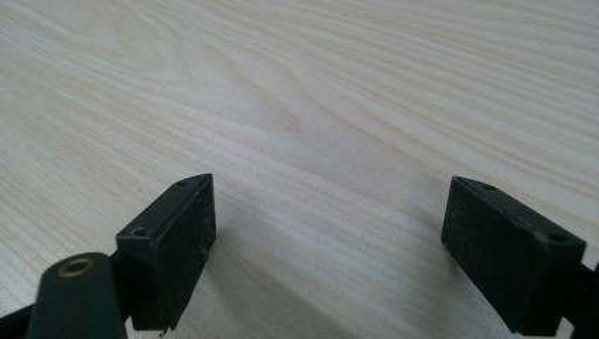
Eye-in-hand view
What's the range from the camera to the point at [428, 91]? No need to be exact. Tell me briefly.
The depth of the point at [428, 91] is 136 millimeters.
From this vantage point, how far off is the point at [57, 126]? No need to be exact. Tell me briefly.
The point at [57, 126] is at a depth of 126 millimeters.
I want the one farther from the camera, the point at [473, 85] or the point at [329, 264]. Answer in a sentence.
Ranking the point at [473, 85] and the point at [329, 264] by depth, the farther comes out as the point at [473, 85].
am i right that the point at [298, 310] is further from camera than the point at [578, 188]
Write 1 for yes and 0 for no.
0
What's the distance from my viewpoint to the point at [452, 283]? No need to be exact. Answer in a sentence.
In camera coordinates, the point at [452, 283] has a depth of 97 millimeters.
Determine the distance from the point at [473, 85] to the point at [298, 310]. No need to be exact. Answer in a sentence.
The 3D distance between the point at [473, 85] and the point at [298, 310] comes to 122 millimeters.
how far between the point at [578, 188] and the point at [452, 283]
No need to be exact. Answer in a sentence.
Going straight from the point at [578, 188] to the point at [452, 283] covers 64 millimeters.
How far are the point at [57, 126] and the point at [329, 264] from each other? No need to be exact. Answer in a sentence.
A straight line from the point at [57, 126] to the point at [329, 264] would be 123 millimeters long.
